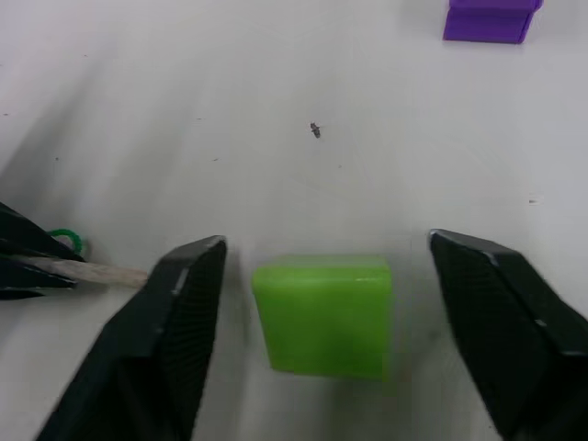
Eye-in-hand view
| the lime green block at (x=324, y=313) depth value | 8.2 cm |
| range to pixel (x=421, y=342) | 9.0 cm |
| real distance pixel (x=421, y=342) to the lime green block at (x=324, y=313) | 2.8 cm |
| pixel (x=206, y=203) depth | 11.9 cm |
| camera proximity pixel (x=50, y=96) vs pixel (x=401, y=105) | pixel (x=401, y=105) |
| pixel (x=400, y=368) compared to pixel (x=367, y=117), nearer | pixel (x=400, y=368) |
